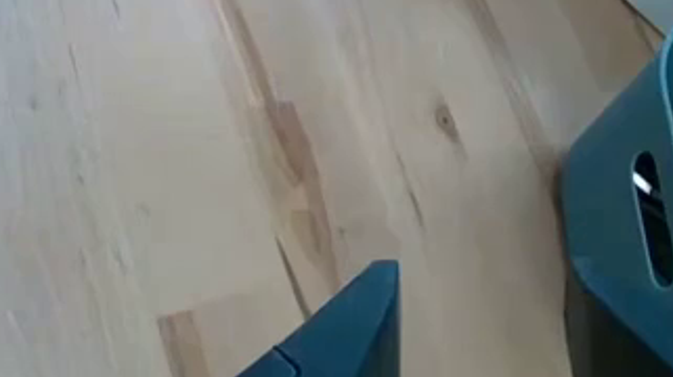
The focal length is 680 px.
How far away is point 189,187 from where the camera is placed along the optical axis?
236 mm

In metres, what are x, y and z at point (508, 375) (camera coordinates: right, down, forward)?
(0.064, 0.070, 0.247)

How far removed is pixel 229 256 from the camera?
0.231 m

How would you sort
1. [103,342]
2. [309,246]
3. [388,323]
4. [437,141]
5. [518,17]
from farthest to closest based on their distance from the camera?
[518,17] → [437,141] → [309,246] → [103,342] → [388,323]

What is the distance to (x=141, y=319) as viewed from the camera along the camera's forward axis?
0.707ft

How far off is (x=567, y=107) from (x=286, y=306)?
16.4 centimetres

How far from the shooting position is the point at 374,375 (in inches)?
3.08

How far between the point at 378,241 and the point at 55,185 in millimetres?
107

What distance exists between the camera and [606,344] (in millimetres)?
89

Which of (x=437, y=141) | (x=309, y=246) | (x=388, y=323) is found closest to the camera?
(x=388, y=323)

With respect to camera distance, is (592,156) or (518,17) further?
(518,17)

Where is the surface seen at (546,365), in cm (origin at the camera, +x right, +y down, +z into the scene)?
(8.1, 6.8, 25.4)

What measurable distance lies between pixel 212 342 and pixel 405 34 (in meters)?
0.150

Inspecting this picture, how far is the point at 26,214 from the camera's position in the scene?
216 millimetres

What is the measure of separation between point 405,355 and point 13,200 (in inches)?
5.22

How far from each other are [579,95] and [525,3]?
0.053 m

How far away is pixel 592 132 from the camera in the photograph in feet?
0.851

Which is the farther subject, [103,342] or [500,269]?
[500,269]

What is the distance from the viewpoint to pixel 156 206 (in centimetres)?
23.0

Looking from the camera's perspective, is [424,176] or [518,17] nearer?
[424,176]

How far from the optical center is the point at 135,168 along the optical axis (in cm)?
23.2

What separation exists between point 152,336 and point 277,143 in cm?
7.9

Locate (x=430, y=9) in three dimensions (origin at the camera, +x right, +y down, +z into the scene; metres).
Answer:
(0.043, -0.080, 0.300)
